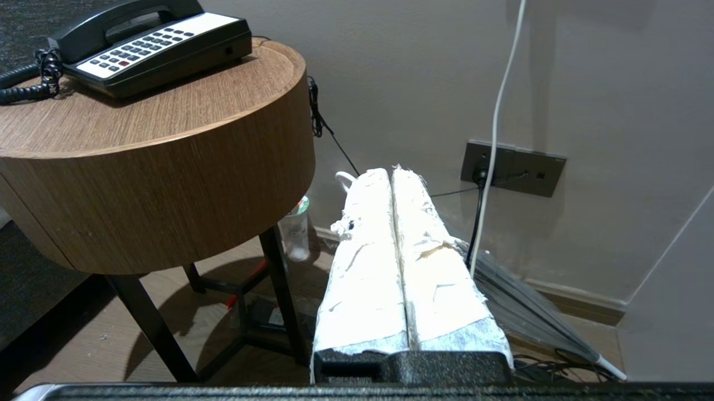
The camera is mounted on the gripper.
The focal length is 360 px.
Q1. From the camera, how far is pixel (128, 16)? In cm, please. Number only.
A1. 46.3

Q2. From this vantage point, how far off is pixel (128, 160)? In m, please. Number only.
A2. 0.320

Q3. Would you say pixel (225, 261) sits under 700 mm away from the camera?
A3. No.

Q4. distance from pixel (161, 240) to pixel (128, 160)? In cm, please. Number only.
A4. 10.1

